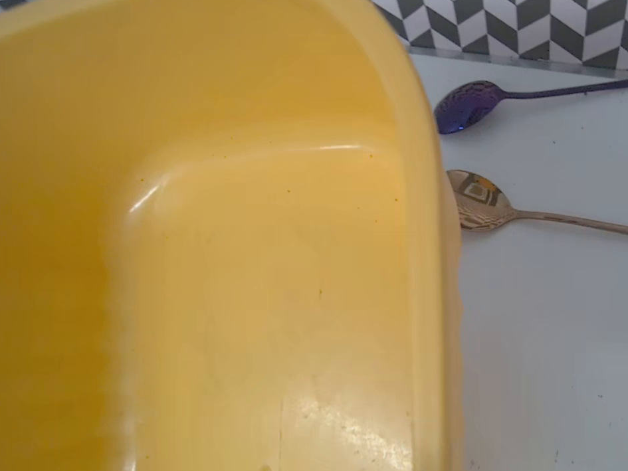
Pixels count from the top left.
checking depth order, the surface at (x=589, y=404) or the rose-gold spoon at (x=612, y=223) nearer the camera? The surface at (x=589, y=404)
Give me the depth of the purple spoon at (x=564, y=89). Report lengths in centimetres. Approx. 30.7 cm
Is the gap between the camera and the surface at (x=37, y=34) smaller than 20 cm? Yes
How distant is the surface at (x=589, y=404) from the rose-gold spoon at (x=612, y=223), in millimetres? Approx. 108 mm
